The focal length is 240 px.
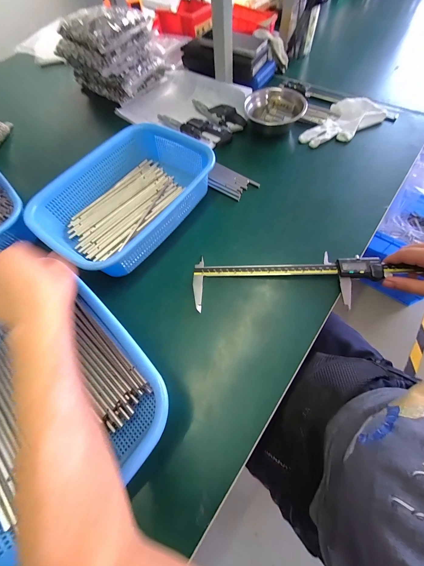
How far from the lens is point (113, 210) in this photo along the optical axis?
435 millimetres

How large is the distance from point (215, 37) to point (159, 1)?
637mm

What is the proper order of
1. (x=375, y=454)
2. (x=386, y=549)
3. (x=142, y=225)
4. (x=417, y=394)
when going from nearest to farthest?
1. (x=386, y=549)
2. (x=375, y=454)
3. (x=417, y=394)
4. (x=142, y=225)

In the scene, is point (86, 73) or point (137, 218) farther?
point (86, 73)

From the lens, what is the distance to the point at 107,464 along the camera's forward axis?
19.5 centimetres

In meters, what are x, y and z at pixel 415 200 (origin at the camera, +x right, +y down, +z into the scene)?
(0.764, -0.316, 0.856)

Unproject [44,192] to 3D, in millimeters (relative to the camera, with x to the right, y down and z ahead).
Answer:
(-268, -147, 379)

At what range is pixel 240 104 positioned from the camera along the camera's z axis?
1.640ft

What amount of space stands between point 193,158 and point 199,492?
1.567 feet

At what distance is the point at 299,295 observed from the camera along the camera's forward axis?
0.35 metres

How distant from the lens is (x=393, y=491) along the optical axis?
173 mm

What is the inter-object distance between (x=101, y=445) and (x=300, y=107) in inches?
24.48

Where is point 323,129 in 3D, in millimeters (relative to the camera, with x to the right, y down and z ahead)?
(233, -322, 472)

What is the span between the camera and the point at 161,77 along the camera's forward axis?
0.60 metres

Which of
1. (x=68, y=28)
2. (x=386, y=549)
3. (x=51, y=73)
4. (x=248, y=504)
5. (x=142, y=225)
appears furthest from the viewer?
(x=248, y=504)

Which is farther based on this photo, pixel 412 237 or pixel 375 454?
pixel 412 237

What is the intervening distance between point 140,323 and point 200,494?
218mm

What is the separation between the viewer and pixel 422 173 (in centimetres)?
105.5

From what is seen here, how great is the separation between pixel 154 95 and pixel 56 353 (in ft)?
2.21

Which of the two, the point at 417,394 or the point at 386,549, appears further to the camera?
the point at 417,394

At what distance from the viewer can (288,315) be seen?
1.122 ft

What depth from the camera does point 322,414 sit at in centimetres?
34.5

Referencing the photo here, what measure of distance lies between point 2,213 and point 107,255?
25.3 cm
